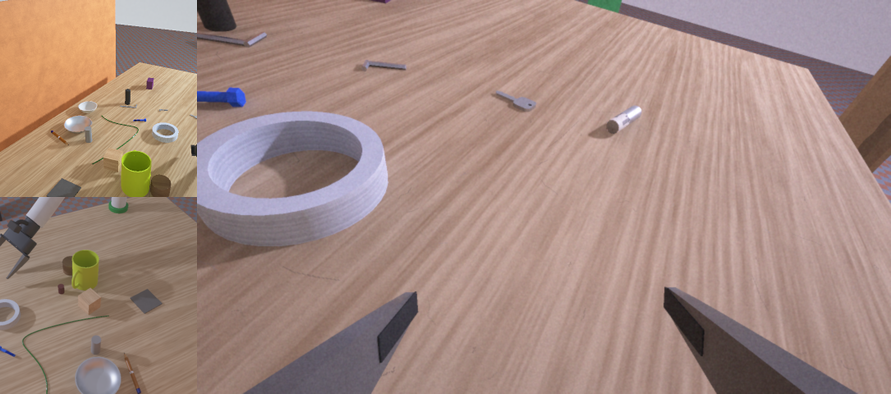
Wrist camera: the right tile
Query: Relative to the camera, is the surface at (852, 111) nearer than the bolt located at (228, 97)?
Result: no
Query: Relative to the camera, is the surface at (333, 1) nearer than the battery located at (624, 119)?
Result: no
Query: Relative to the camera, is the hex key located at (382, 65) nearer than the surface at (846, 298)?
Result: no
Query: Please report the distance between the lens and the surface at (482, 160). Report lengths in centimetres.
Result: about 27.4 centimetres
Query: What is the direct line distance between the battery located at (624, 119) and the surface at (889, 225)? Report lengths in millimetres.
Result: about 250 millimetres
